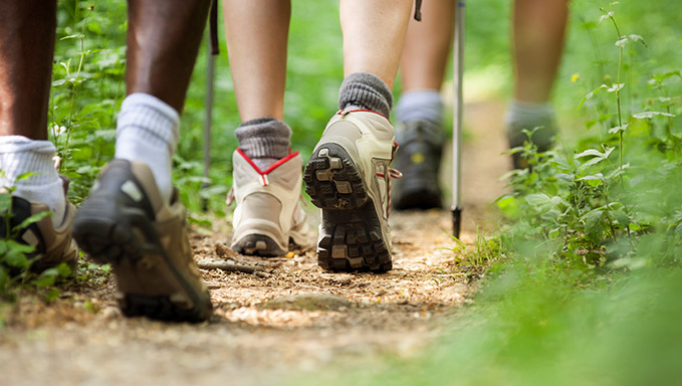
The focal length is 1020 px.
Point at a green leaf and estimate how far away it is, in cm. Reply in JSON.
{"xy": [651, 115], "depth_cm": 123.6}
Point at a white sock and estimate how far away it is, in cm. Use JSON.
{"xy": [149, 137], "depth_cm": 101.1}
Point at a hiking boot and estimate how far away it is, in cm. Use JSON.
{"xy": [354, 191], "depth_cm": 122.4}
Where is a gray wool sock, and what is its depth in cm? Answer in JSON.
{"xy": [264, 140], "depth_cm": 144.4}
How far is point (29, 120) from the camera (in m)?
1.118
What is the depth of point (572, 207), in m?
1.296
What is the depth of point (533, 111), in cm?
189.3
